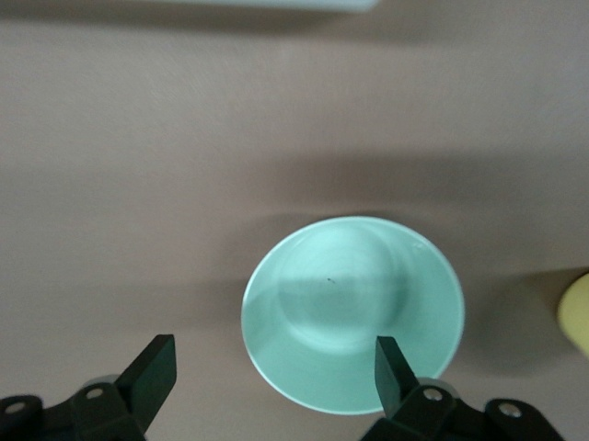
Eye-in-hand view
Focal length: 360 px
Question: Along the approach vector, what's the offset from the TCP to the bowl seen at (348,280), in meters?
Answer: 0.073

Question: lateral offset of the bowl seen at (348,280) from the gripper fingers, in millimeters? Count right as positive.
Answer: 44

